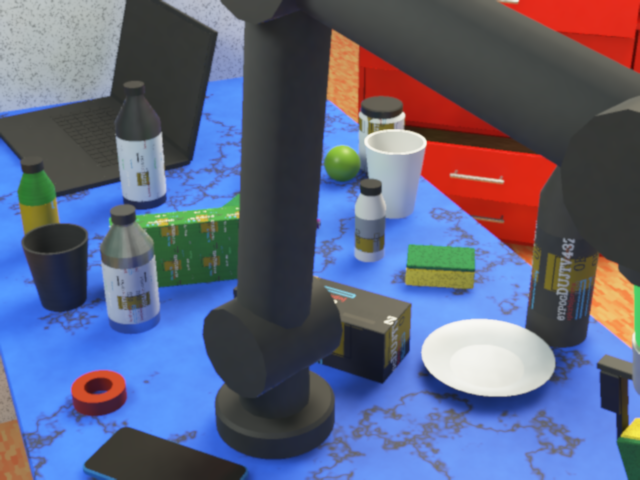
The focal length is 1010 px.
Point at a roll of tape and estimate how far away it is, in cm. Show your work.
Pixel: (99, 401)
Edge pixels: (71, 393), (126, 393)
Size in the image = 126 - 71 = 55 px
Real size ≈ 6.0 cm
Depth = focal length × real size / size in the image = 1010 × 6.0 / 55 = 110.2 cm
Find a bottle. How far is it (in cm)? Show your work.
Pixel: (36, 195)
Edge pixels: (18, 197), (54, 191)
Size in the image = √((54 - 18)² + (197 - 191)²) = 36 px
Real size ≈ 4.8 cm
Depth = focal length × real size / size in the image = 1010 × 4.8 / 36 = 134.7 cm
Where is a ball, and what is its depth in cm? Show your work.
Pixel: (342, 163)
Edge pixels: (342, 145), (342, 181)
Size in the image = 181 - 145 = 36 px
Real size ≈ 5.7 cm
Depth = focal length × real size / size in the image = 1010 × 5.7 / 36 = 159.9 cm
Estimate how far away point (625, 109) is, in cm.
56.8
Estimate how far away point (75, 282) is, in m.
1.289
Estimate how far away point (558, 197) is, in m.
1.147
